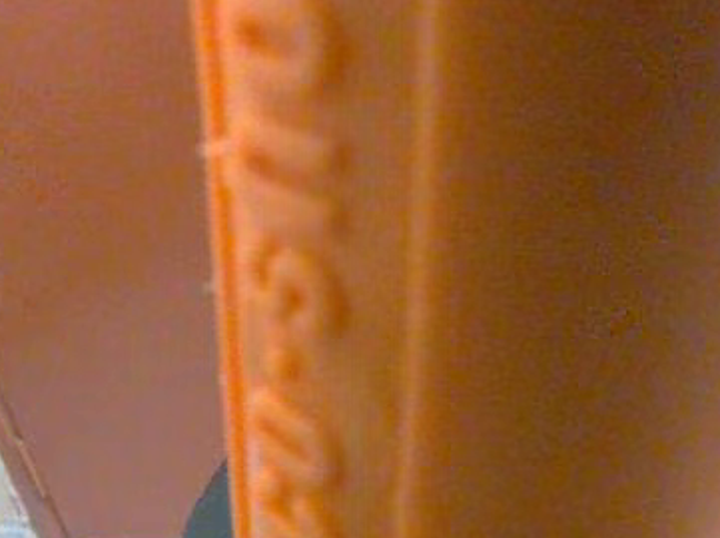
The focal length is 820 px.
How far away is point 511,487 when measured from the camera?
54 mm

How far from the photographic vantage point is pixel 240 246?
0.060 metres

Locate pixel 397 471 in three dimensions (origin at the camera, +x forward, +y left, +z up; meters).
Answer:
(0.056, -0.003, -0.014)

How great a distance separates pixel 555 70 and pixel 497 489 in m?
0.027

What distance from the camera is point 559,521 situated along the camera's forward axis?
5.5 cm

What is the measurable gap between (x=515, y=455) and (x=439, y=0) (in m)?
0.029

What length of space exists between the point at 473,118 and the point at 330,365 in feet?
0.067

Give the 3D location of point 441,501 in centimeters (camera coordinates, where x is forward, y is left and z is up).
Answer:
(5.5, -0.6, -1.6)

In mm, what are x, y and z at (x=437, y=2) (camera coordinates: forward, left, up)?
(46, -4, 15)

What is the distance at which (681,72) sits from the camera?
0.045 metres

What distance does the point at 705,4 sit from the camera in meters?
0.044

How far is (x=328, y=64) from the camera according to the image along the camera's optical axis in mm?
50

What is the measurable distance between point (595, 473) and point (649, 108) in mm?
24

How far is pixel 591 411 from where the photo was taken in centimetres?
5.2

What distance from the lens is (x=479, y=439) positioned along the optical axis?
53 mm

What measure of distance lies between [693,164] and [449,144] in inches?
0.54

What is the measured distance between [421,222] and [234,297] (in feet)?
0.063

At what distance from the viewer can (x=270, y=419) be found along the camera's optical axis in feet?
0.204
